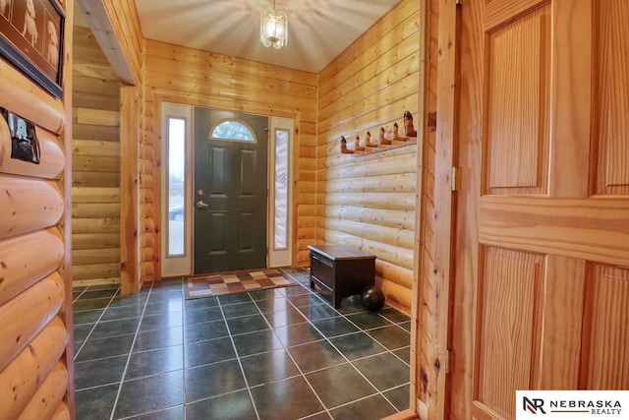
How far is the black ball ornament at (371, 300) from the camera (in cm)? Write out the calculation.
Edge pixels: (373, 285), (373, 312)
True span ≈ 23.6 cm
Span in pixels = 312 - 285 = 27 px
Focal length ≈ 290 px
Depth = focal length * true span / span in pixels = 290 * 23.6 / 27 = 253.5 cm
